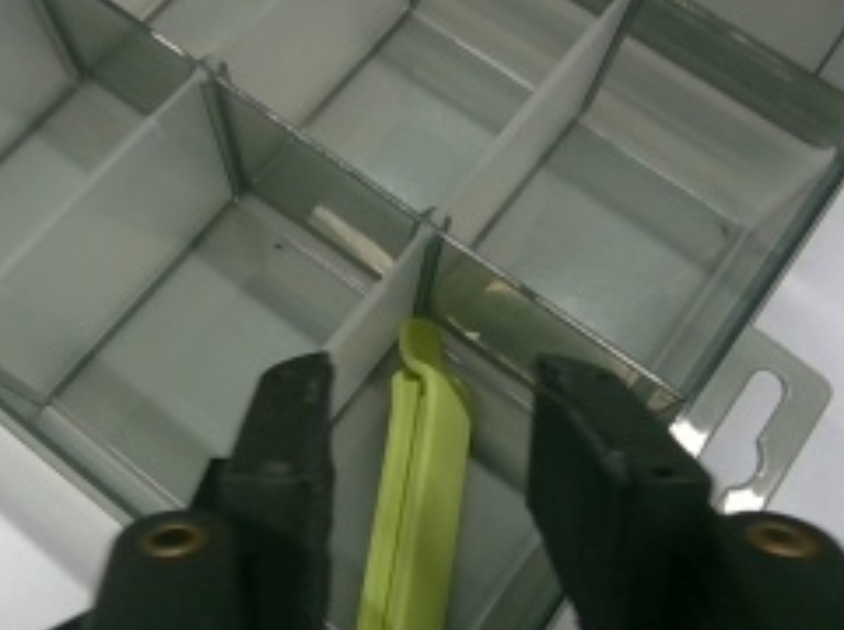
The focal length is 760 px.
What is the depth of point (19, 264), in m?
0.120
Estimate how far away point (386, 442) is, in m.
0.145
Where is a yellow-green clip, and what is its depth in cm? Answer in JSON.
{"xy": [411, 509], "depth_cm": 13.8}
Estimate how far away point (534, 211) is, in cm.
16.9
